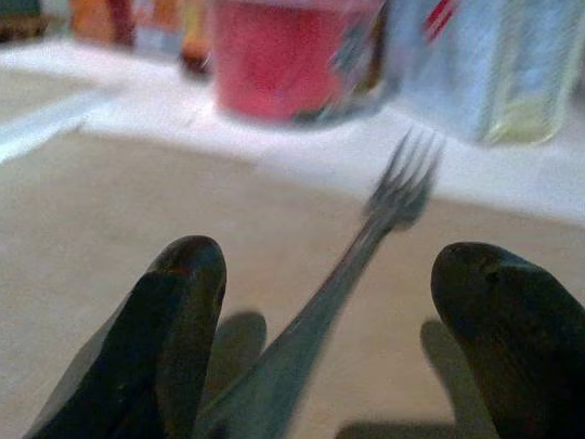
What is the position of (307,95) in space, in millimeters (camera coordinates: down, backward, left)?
(-83, -293, -10)

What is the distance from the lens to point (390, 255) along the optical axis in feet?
0.583

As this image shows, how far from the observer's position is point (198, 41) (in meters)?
0.382

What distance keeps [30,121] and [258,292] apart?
21.2cm

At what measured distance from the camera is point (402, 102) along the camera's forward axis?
37.9 centimetres

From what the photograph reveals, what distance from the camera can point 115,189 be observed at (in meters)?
0.207

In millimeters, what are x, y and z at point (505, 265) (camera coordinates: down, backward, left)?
(9, -81, -40)

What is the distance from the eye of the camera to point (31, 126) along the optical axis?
268mm

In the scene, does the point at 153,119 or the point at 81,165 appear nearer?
the point at 81,165

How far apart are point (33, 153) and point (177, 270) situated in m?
0.196

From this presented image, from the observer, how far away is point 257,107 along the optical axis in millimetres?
299

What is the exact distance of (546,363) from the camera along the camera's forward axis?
6.5 cm

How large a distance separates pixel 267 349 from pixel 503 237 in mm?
129

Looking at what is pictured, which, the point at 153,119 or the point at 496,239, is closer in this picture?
the point at 496,239

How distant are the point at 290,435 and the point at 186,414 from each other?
0.144 ft

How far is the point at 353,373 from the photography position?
125 millimetres

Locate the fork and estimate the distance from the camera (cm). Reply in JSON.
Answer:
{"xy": [360, 244], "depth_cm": 18.3}

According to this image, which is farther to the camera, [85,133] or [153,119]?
[153,119]
